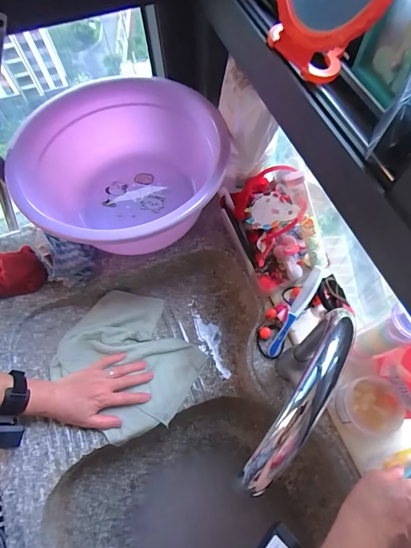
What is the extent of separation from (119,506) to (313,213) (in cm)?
68.9

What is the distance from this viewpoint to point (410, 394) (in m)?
0.463

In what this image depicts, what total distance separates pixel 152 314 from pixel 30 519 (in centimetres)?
37.9

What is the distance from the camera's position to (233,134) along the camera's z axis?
0.644 m

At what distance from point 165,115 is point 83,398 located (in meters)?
0.613

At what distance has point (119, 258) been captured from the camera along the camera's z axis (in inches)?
26.80

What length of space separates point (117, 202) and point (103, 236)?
287 mm

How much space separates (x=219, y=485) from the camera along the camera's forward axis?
681 millimetres

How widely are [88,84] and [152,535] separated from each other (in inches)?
36.67

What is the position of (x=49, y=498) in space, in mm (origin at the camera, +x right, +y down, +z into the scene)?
(-249, 360, 518)

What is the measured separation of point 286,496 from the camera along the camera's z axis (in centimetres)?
64.5

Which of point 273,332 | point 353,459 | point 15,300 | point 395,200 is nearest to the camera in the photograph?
point 395,200

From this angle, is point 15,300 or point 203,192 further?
point 15,300

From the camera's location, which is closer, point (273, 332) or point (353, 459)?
point (353, 459)

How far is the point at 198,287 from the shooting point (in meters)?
0.757

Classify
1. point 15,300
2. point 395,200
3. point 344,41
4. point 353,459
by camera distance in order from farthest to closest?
point 15,300, point 353,459, point 344,41, point 395,200

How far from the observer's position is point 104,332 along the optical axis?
643mm

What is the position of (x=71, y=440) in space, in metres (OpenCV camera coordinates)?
(-0.231, 0.288, 0.558)

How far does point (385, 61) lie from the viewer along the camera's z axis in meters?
0.331

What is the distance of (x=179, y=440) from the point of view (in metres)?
0.694

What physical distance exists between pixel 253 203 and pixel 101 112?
1.303 ft

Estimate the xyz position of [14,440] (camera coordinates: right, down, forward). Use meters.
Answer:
(-0.289, 0.253, 0.494)
